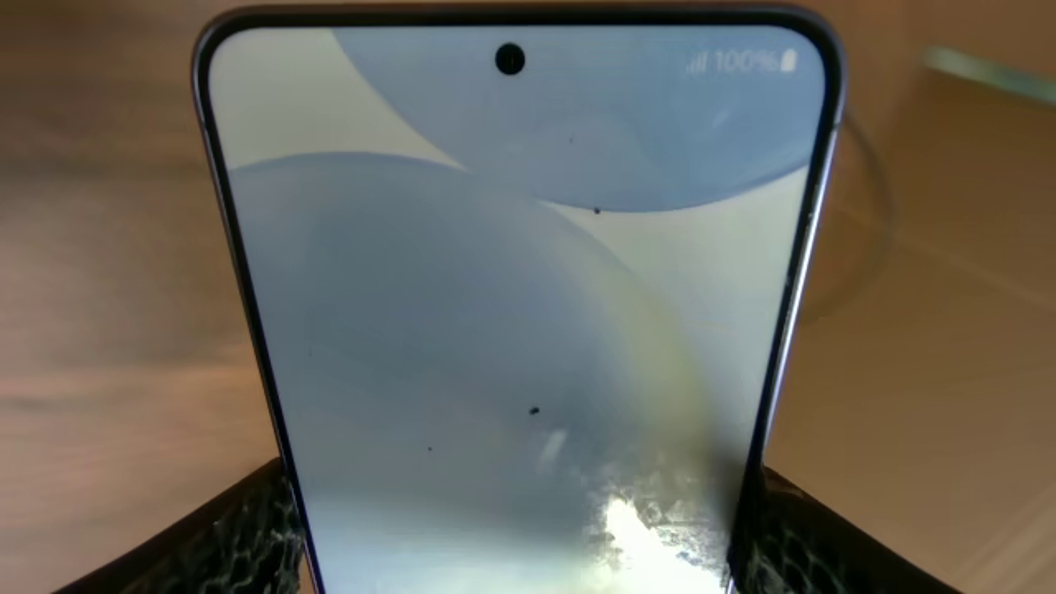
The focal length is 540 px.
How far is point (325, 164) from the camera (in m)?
0.07
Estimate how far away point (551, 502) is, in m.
0.09
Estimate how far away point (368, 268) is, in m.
0.07
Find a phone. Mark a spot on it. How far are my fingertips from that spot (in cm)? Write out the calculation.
Where the fingertips would meet: pixel (524, 487), depth ≈ 9.5 cm
Phone: pixel (518, 175), depth ≈ 6.6 cm
Forward = object depth - fingertip depth = 6.6 - 9.5 = -2.9 cm
Right of the fingertips ≈ 0.0 cm
Down from the fingertips ≈ -4.9 cm
Total distance = √(forward² + right² + down²) = √((-2.9)² + 0.0² + (-4.9)²) = 5.7 cm
